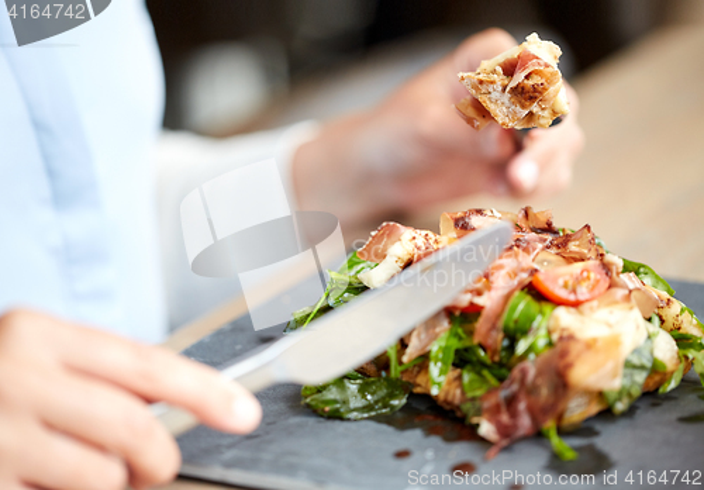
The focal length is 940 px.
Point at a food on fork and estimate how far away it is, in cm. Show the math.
Pixel: (517, 88)
Edges: (458, 110), (559, 71)
Apparent size = sqrt((559 - 458)^2 + (110 - 71)^2) = 108 px
True size ≈ 4.2 cm
Distance from the camera = focal length * true size / apparent size = 940 * 4.2 / 108 = 36.6 cm
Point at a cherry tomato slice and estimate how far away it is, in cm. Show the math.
Pixel: (572, 282)
Edges: (535, 287), (608, 279)
Apparent size = sqrt((608 - 535)^2 + (287 - 279)^2) = 73 px
True size ≈ 2.7 cm
Distance from the camera = focal length * true size / apparent size = 940 * 2.7 / 73 = 34.8 cm
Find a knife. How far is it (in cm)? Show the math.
Pixel: (362, 321)
Edges: (171, 428), (511, 234)
Apparent size = sqrt((511 - 171)^2 + (428 - 234)^2) = 391 px
True size ≈ 13.3 cm
Distance from the camera = focal length * true size / apparent size = 940 * 13.3 / 391 = 32.0 cm
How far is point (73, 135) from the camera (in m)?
0.500
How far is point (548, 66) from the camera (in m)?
0.355
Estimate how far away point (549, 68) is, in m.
0.355
